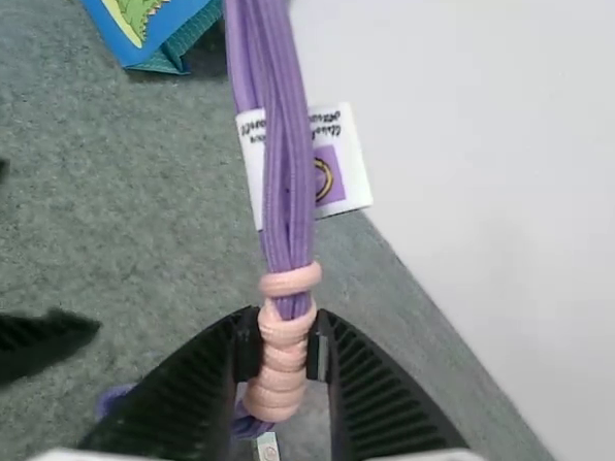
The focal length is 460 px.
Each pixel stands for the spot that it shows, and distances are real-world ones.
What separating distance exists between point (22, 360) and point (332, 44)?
0.472 metres

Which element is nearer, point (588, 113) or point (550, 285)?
point (588, 113)

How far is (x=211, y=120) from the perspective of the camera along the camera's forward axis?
21.29 inches

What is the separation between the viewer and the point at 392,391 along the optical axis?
0.095 metres

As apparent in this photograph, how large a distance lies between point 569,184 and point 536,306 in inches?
4.93

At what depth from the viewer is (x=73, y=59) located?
0.506 meters

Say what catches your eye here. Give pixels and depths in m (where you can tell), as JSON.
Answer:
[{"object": "pink tie", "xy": [283, 330]}, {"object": "white label", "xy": [337, 157], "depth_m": 0.118}]

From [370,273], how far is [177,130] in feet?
0.862

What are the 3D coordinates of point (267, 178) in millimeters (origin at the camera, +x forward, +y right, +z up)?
(109, -9, 12)

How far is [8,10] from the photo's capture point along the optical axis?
507mm

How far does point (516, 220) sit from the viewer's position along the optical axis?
0.430 m

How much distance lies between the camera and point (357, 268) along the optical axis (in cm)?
50.9

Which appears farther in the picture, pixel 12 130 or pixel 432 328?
pixel 432 328

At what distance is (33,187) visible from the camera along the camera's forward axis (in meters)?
0.409

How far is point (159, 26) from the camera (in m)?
0.505

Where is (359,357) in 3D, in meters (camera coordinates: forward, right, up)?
(0.107, 0.012, -0.029)

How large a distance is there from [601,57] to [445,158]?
0.154m

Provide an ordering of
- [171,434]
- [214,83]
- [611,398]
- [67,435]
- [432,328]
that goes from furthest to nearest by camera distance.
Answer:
[214,83]
[432,328]
[611,398]
[67,435]
[171,434]
